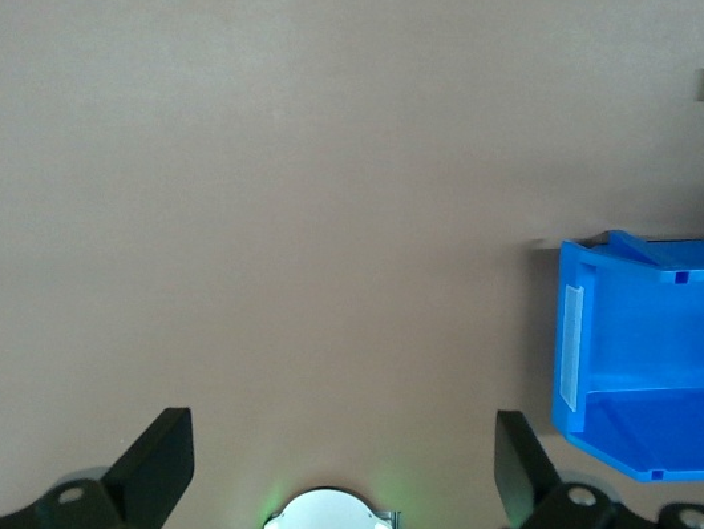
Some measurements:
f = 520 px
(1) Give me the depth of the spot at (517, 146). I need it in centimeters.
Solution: Approx. 59.0 centimeters
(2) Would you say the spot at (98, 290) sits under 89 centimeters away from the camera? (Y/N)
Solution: Y
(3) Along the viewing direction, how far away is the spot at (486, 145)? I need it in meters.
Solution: Approx. 0.593 meters
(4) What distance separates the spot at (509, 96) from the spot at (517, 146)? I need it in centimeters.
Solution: Approx. 5.8 centimeters
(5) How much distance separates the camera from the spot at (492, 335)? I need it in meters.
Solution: Approx. 0.664 meters
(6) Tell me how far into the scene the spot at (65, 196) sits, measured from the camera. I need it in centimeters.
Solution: Approx. 64.7 centimeters
